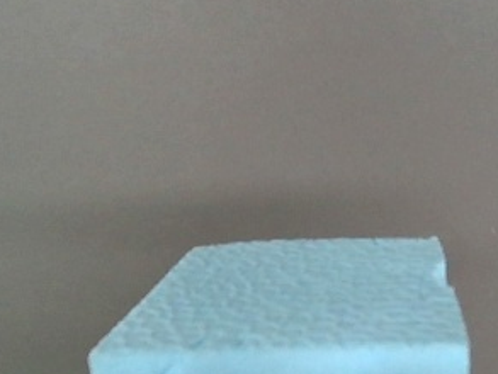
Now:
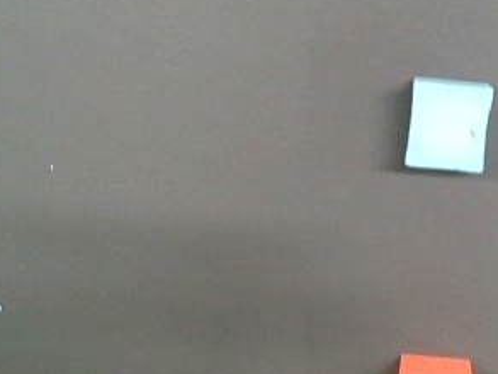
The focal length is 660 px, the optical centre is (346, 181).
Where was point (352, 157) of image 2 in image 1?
[274, 212]
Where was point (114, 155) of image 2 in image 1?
[26, 243]
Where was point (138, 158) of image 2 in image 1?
[51, 243]
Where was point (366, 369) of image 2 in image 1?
out of view
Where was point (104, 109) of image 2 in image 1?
[6, 196]
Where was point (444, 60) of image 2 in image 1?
[354, 93]
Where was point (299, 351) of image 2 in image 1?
out of view
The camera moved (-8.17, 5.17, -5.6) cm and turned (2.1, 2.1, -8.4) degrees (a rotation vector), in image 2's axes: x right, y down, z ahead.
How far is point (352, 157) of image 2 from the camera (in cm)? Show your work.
Match in image 1: (274, 212)
Lens distortion: small
Corrected for the turn = (274, 212) rotated by (-2.1, -2.1, 8.4) degrees = (244, 224)
Parallax in x = 244 - 352 = -108 px
Pixels from centre = 244 - 346 = -102 px
Depth = (focal length * move right - pixels from centre * move ahead) / parallax = (660 * (-8.17) - (-102) * (-5.6)) / (-108) = (-5392.2 - 571.2) / (-108) = -5963.4 / (-108) = 55.2 cm
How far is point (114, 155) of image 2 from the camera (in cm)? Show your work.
Match in image 1: (26, 243)
Lens distortion: small
Corrected for the turn = (26, 243) rotated by (-2.1, -2.1, 8.4) degrees = (-13, 218)
Parallax in x = -13 - 114 = -127 px
Pixels from centre = -13 - 346 = -359 px
Depth = (focal length * move right - pixels from centre * move ahead) / parallax = (660 * (-8.17) - (-359) * (-5.6)) / (-127) = (-5392.2 - 2010.4) / (-127) = -7402.6 / (-127) = 58.3 cm
